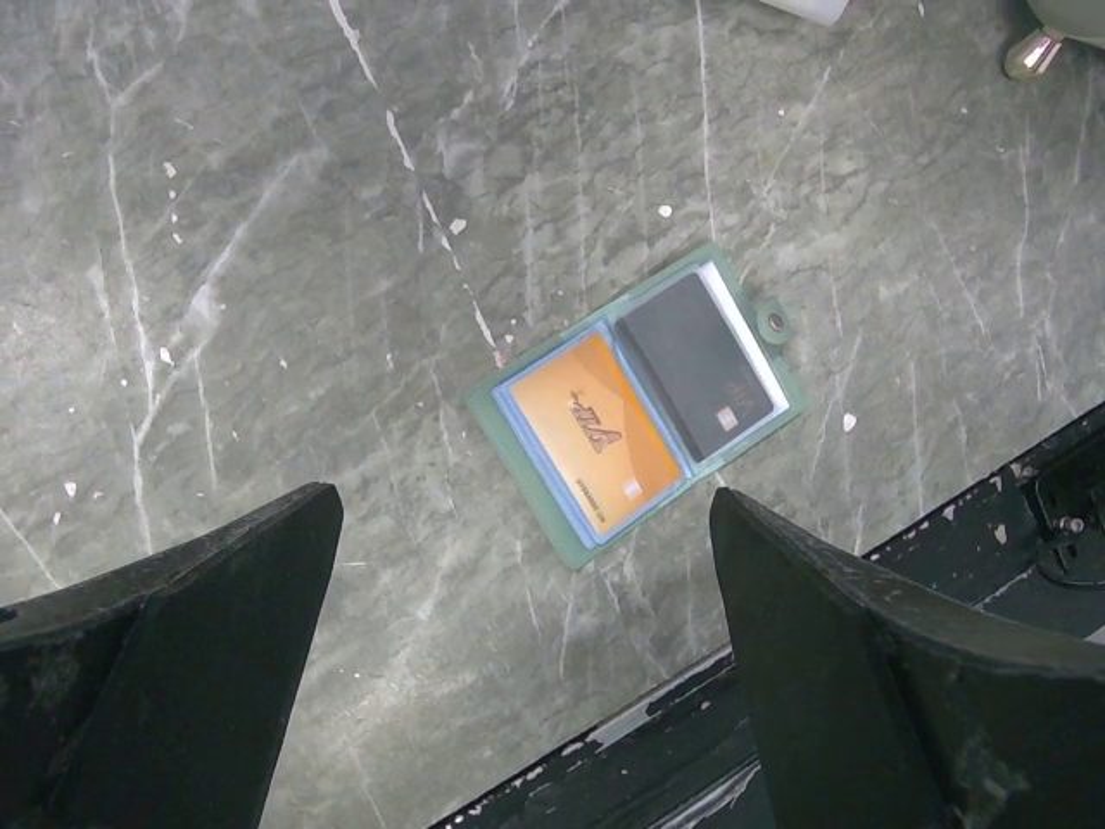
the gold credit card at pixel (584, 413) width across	2.1 in
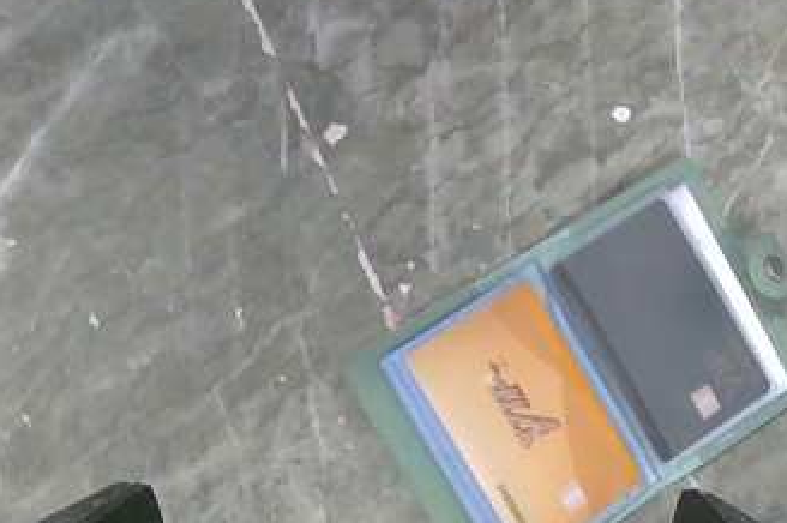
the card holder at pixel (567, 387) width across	4.0 in
